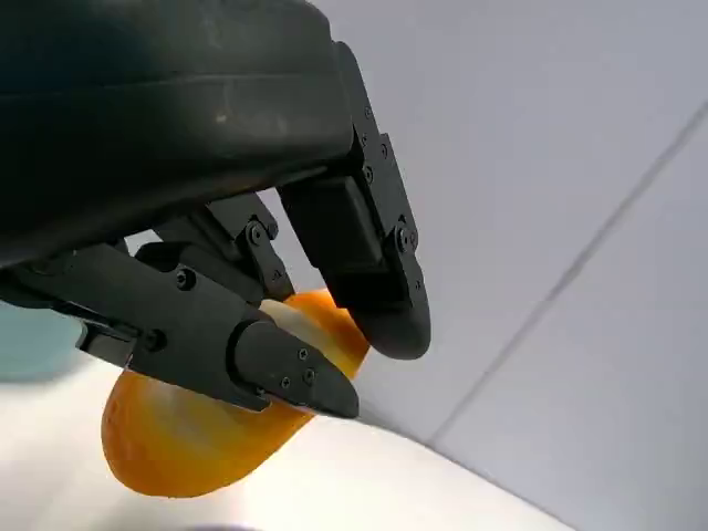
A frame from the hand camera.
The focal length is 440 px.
Depth of the spot at pixel 372,428 from the viewer? 0.45 m.
Along the viewing direction, how far away is the spot at pixel 375,90? 0.40 m.
Measure how far the spot at pixel 372,428 and the spot at pixel 375,90 are from each other. 0.34 m.
how far away is the spot at pixel 467,408 from the spot at pixel 551,513 0.16 m.
Give me the depth of the spot at pixel 505,284. 0.43 m.
What's the depth to the spot at pixel 467,408? 0.47 m.
Estimate how far the spot at pixel 527,468 lies from the spot at pixel 398,108 in the physical scene. 0.41 m.
